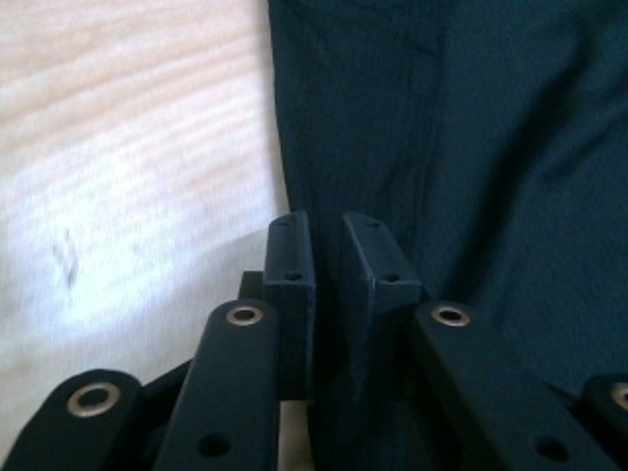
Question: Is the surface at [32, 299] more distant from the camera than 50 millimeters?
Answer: yes

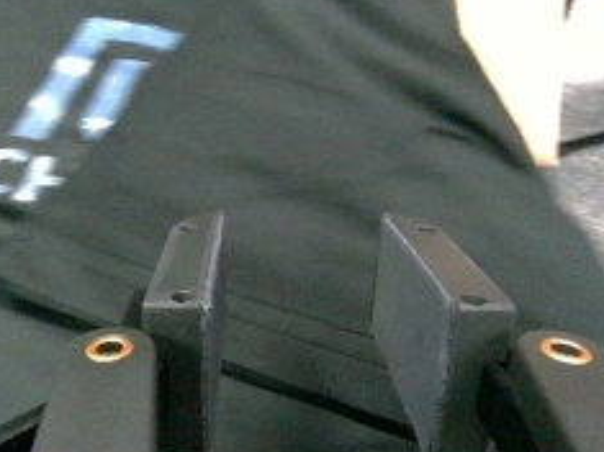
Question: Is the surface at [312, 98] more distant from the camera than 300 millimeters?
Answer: no

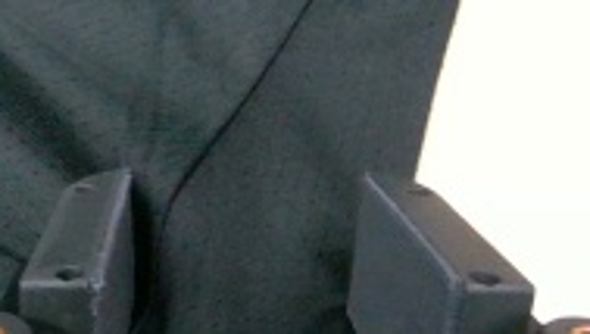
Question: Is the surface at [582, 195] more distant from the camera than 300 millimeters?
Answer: no

